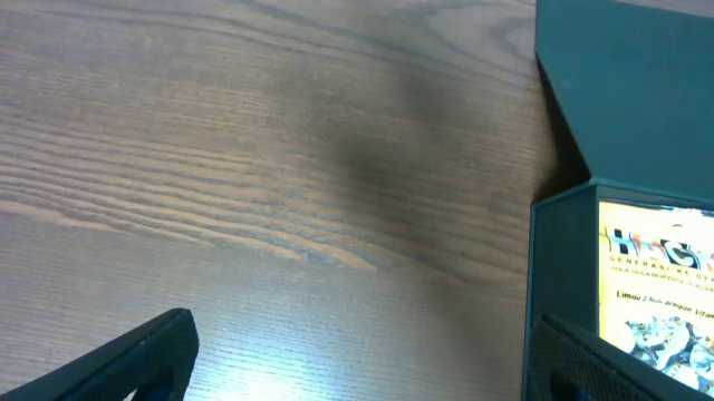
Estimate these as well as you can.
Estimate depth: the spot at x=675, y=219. ~25.4 centimetres
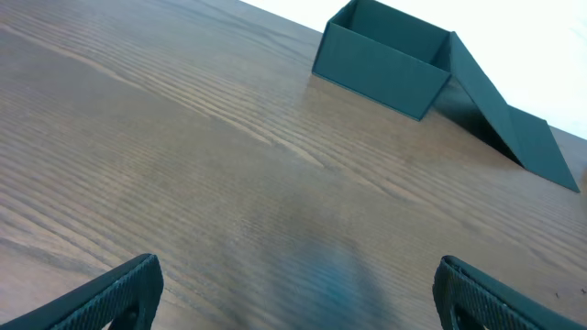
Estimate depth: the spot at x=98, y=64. ~34.9 centimetres
